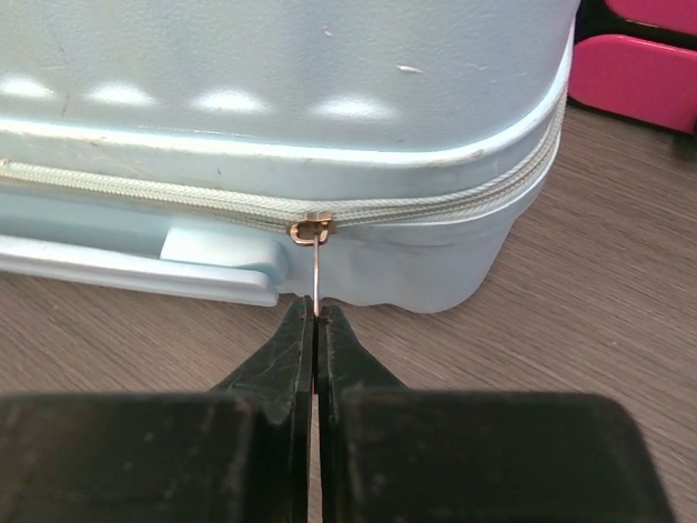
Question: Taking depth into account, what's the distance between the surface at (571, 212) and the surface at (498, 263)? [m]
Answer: 0.054

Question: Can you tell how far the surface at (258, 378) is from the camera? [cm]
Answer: 8.6

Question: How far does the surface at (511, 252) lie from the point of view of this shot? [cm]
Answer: 27.3

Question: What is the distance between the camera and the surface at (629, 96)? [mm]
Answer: 281

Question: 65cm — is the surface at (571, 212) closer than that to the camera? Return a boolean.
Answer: True

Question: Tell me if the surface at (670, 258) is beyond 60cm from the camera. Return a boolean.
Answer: False

